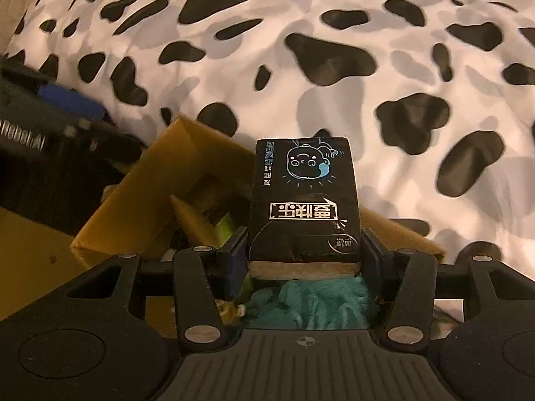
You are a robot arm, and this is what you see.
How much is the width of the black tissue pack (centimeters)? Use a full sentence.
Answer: The black tissue pack is approximately 4.3 cm in width.
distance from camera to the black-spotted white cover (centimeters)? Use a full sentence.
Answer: From the viewpoint of this photo, the black-spotted white cover is 38.2 cm away.
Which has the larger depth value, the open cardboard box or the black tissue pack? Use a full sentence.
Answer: As for the open cardboard box and the black tissue pack, the farther away is the open cardboard box.
